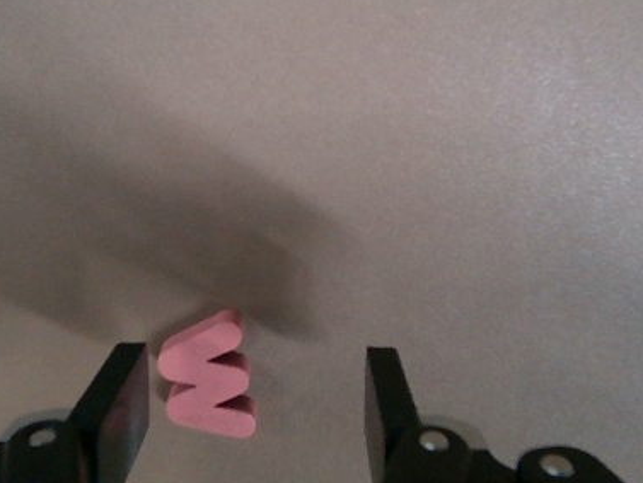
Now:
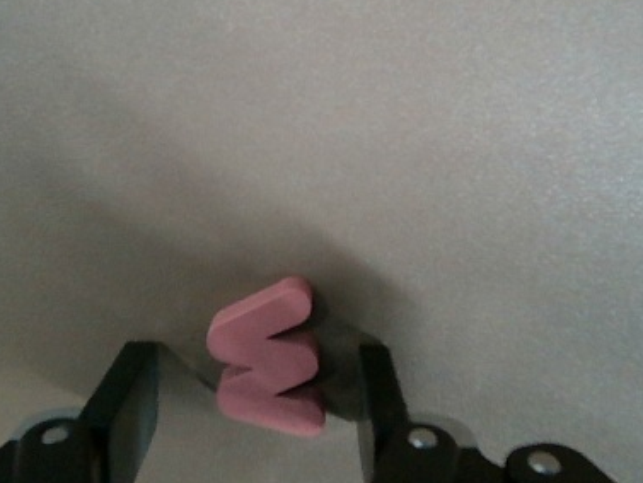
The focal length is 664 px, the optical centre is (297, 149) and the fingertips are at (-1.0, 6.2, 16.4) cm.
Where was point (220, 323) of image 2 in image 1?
[169, 347]
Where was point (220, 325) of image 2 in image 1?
[169, 349]
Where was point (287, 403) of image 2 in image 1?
[224, 412]
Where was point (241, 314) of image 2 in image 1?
[186, 341]
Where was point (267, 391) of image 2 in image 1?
[207, 403]
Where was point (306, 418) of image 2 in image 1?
[240, 424]
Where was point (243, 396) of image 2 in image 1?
[187, 407]
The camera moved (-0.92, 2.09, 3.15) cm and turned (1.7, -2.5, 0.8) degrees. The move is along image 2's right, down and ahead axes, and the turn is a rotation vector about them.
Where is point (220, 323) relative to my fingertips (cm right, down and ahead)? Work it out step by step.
Match in image 1: (169, 347)
Lens distortion: small
Corrected for the turn = (169, 347) rotated by (-1.7, 2.5, -0.8) degrees = (201, 369)
Disparity in y = 369 - 323 = 46 px
Pixels from centre = 369 - 149 = 220 px
Depth = (focal length * move down - pixels from centre * move ahead) / disparity = (664 * 2.09 - 220 * 3.15) / 46 = (1387.76 - 693) / 46 = 694.76 / 46 = 15.1 cm
Right of the camera = (x - centre x) * depth / focal length = (220 - 297) * 15.1 / 664 = -1.8 cm
Down from the camera = (y - centre y) * depth / focal length = (323 - 149) * 15.1 / 664 = 4.0 cm
Offset = (right, down, depth) - fingertips = (-1.8, 4.0, 15.1) - (-1.0, 6.2, 16.4) = (-0.8, -2.2, -1.3) cm
If I closed now, would that point be between the fingertips? no
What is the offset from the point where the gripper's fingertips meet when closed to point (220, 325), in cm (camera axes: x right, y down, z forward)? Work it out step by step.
Match in image 1: (169, 349)
Lens distortion: small
Corrected for the turn = (169, 349) rotated by (-1.7, 2.5, -0.8) degrees = (201, 371)
Disparity in y = 371 - 325 = 46 px
Pixels from centre = 371 - 149 = 222 px
Depth = (focal length * move down - pixels from centre * move ahead) / disparity = (664 * 2.09 - 222 * 3.15) / 46 = (1387.76 - 699.3) / 46 = 688.46 / 46 = 15.0 cm
Right of the camera = (x - centre x) * depth / focal length = (220 - 297) * 15.0 / 664 = -1.7 cm
Down from the camera = (y - centre y) * depth / focal length = (325 - 149) * 15.0 / 664 = 4.0 cm
Offset = (right, down, depth) - fingertips = (-1.7, 4.0, 15.0) - (-1.0, 6.2, 16.4) = (-0.7, -2.2, -1.4) cm
If I closed now, would that point be between the fingertips? no
